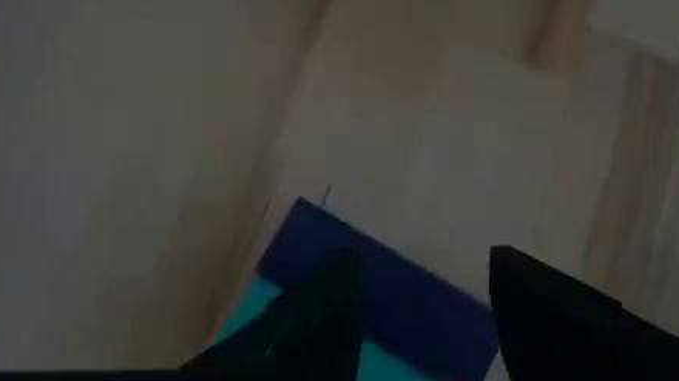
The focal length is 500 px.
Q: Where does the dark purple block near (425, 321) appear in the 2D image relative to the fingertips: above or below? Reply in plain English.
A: The dark purple block near (425, 321) appears below the fingertips in the 2D image.
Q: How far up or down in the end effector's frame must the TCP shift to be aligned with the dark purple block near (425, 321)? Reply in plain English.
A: In the gripper frame, the vertical correction needed to align with the dark purple block near (425, 321) is 3.5 cm down.
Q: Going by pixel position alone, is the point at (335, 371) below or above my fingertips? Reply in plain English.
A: In the photo, the point at (335, 371) is below the fingertips.
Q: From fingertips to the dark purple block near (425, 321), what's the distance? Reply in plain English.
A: The distance from the fingertips to the dark purple block is 4.6 cm.
